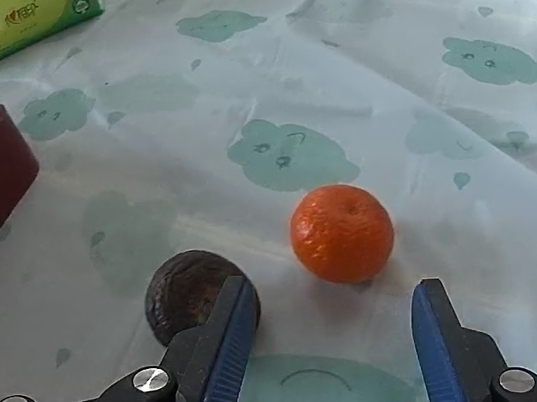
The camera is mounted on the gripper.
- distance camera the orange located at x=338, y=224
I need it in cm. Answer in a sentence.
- The z-distance from the camera to the orange located at x=338, y=224 is 16.5 centimetres.
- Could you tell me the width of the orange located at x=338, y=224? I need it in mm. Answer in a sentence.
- Side to side, the width of the orange located at x=338, y=224 is about 37 millimetres.
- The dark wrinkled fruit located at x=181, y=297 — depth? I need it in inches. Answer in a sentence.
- The camera sees the dark wrinkled fruit located at x=181, y=297 at a depth of 5.9 inches.
